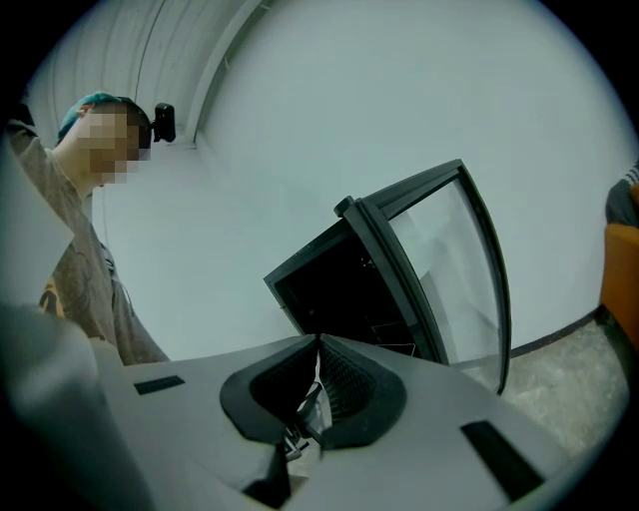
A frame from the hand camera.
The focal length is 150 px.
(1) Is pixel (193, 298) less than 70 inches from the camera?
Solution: yes
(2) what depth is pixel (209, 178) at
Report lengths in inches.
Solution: 41.1 inches
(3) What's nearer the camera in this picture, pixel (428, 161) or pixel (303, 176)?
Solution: pixel (428, 161)
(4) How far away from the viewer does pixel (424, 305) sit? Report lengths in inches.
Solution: 7.1 inches
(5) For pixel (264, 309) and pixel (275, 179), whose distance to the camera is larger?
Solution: pixel (264, 309)
